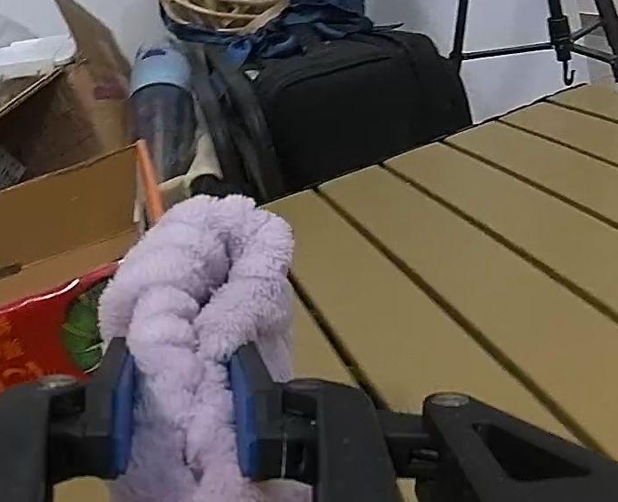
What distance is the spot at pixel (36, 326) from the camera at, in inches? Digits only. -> 12.2
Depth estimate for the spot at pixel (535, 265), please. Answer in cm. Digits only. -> 35.0
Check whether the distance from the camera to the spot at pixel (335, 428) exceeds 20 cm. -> nope
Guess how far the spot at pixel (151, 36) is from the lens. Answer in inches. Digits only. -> 39.4
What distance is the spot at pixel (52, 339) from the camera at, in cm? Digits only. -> 31.6
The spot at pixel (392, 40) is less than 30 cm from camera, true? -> nope
